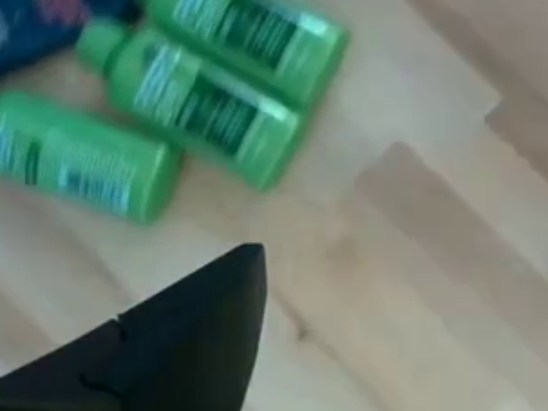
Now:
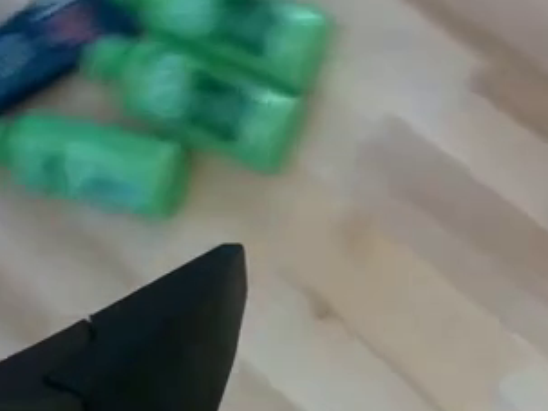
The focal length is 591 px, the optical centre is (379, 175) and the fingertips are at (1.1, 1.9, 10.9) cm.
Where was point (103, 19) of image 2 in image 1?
out of view
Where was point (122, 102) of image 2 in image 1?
[111, 94]
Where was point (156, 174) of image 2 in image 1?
[143, 176]
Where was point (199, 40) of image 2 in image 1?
[203, 39]
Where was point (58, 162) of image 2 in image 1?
[39, 151]
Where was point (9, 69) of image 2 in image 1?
out of view
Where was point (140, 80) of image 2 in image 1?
[134, 73]
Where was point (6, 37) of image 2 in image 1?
out of view
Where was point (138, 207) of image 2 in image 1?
[120, 210]
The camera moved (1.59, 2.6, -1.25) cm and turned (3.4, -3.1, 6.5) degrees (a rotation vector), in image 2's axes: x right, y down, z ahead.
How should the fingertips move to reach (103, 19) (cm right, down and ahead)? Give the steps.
Same point in image 1: out of view, so can't triangulate
Depth: about 27.4 cm
Right of the camera = (x - centre x) * depth / focal length = (103 - 379) * 27.4 / 591 = -12.8 cm
Down from the camera = (y - centre y) * depth / focal length = (19 - 175) * 27.4 / 591 = -7.2 cm
Offset = (right, down, depth) - fingertips = (-12.8, -7.2, 27.4) - (1.1, 1.9, 10.9) = (-13.9, -9.1, 16.5) cm
Would closing now pinch that exact spot? no
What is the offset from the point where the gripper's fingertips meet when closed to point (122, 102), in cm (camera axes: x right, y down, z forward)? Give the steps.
Same point in image 1: (111, 94)
Lens distortion: small
Corrected for the turn = (111, 94) rotated by (-3.4, 3.1, -6.5) degrees = (145, 159)
Parallax in y = 159 - 102 = 57 px
Pixels from centre = 159 - 175 = -16 px
Depth = (focal length * move down - pixels from centre * move ahead) / parallax = (591 * 2.6 - (-16) * (-1.25)) / 57 = (1536.6 - 20) / 57 = 1516.6 / 57 = 26.6 cm
Right of the camera = (x - centre x) * depth / focal length = (122 - 379) * 26.6 / 591 = -11.6 cm
Down from the camera = (y - centre y) * depth / focal length = (102 - 175) * 26.6 / 591 = -3.3 cm
Offset = (right, down, depth) - fingertips = (-11.6, -3.3, 26.6) - (1.1, 1.9, 10.9) = (-12.7, -5.2, 15.7) cm
Would closing now pinch that exact spot? no
